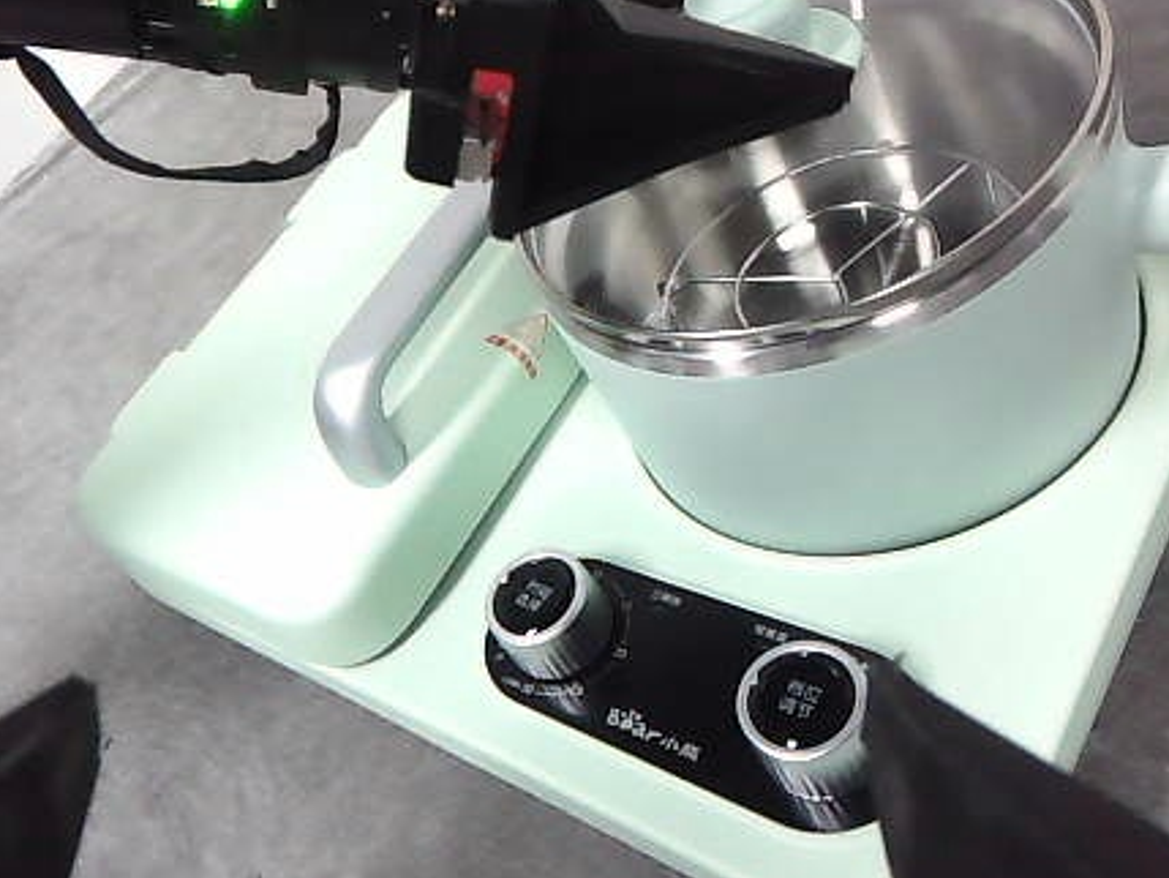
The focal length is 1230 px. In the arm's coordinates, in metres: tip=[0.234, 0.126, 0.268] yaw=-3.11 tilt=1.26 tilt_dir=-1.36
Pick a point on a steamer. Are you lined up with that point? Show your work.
Steamer: pixel (870, 424)
Going straight down, the gripper lands: below the image
Gap right in the image: about 0.040 m
Gap up in the image: about 0.150 m
Image right, in the arm's axes = (cos(yaw), sin(yaw)) = (cos(-3.11), sin(-3.11)) = (-1.000, -0.032)
Image up, in the arm's axes = (-sin(yaw), cos(yaw)) = (0.032, -1.000)
Move = gap right * image right + gap up * image up = 0.040 * (-1.000, -0.032) + 0.150 * (0.032, -1.000) = (-0.035, -0.151) m
New position = tip + move = (0.234, 0.126) + (-0.035, -0.151) = (0.199, -0.025) m
Distance to move = sqrt((-0.035)^2 + (-0.151)^2) = 0.155 m
Lined up (within 0.02 m)? 0.155 >= 0.02, so no
